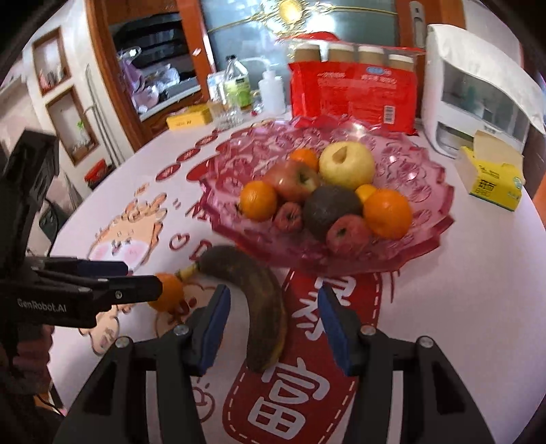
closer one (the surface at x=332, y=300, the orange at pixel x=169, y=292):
surface at x=332, y=300
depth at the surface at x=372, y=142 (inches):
10.2
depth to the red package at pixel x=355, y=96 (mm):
330
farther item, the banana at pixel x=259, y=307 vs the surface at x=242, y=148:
surface at x=242, y=148
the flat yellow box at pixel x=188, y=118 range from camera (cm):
54.2
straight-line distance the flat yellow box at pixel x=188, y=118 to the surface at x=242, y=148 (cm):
43.9
